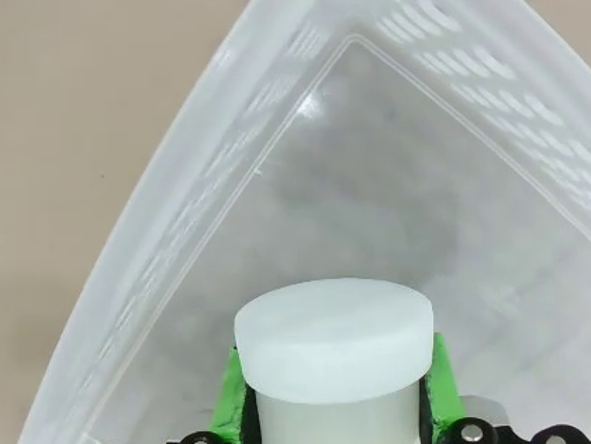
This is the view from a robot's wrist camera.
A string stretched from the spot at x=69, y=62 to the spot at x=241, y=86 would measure 0.098 metres.
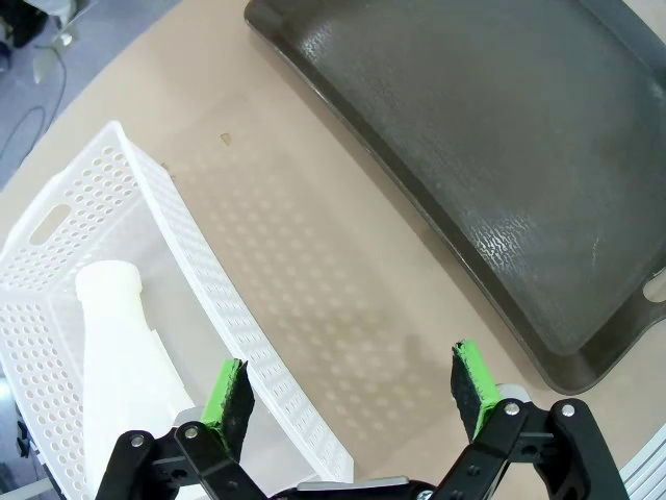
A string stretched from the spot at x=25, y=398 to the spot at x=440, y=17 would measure 0.461 metres.
